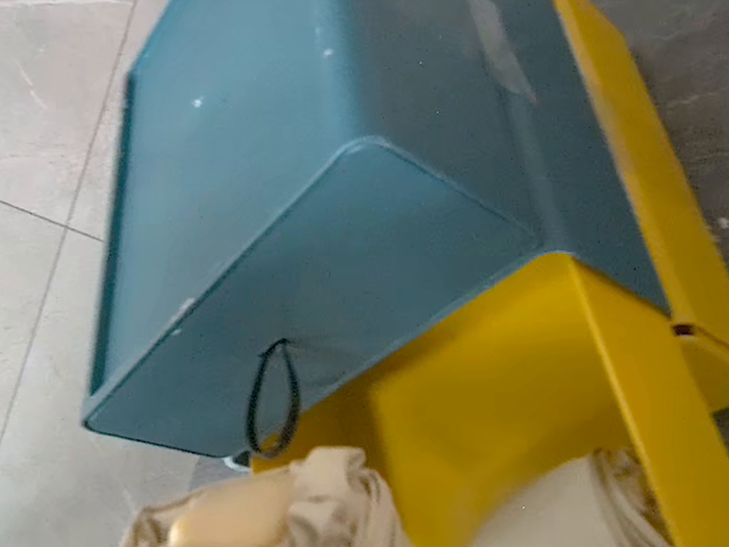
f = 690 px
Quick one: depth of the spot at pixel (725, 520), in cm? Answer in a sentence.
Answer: Relative to the camera, the spot at pixel (725, 520) sits at a depth of 20.1 cm.
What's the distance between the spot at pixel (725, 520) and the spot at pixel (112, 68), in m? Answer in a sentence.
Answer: The Euclidean distance from the spot at pixel (725, 520) to the spot at pixel (112, 68) measures 0.656 m.
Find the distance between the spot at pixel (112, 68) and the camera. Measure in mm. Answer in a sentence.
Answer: Looking through the camera, the spot at pixel (112, 68) is about 686 mm away.
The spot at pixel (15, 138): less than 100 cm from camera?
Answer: yep
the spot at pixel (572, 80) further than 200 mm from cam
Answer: yep
